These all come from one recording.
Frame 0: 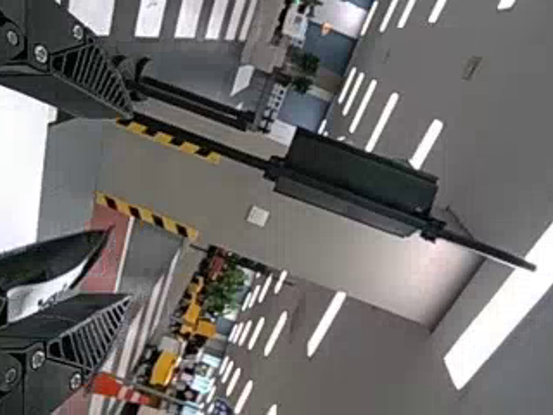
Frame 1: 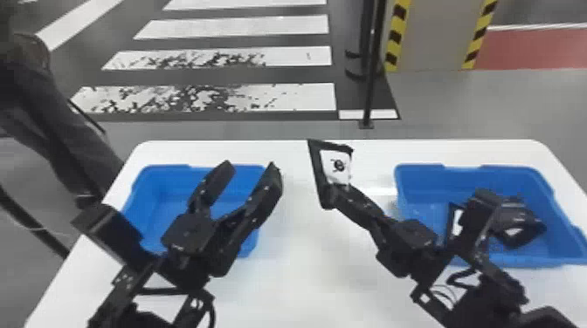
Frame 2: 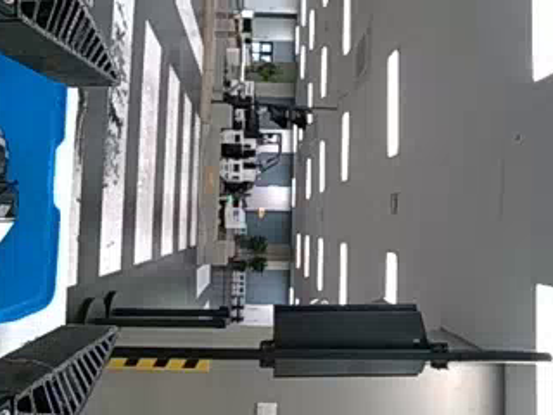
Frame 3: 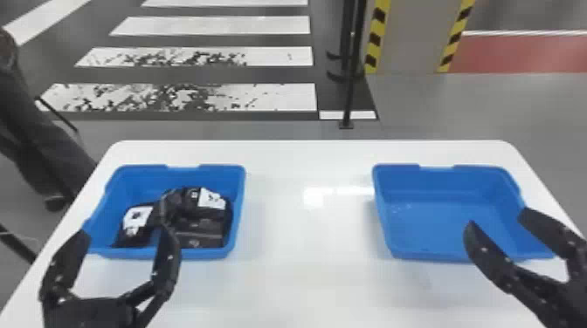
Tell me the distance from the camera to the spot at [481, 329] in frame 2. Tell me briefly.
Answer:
8.8 feet or so.
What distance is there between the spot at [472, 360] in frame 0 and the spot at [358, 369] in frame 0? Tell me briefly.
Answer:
About 5.3 feet.
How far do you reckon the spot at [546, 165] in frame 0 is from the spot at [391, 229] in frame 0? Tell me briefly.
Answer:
approx 4.1 feet
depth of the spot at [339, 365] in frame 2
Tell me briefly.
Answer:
Depth: 5.6 feet.
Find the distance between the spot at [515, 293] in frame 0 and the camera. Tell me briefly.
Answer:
Depth: 7.0 feet.
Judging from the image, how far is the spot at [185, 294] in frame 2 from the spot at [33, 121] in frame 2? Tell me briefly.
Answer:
I'd say 17.1 feet.
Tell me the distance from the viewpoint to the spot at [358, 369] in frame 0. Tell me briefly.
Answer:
It's about 12.2 feet away.
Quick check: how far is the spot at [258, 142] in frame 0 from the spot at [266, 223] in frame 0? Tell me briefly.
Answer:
1.8 feet or so.
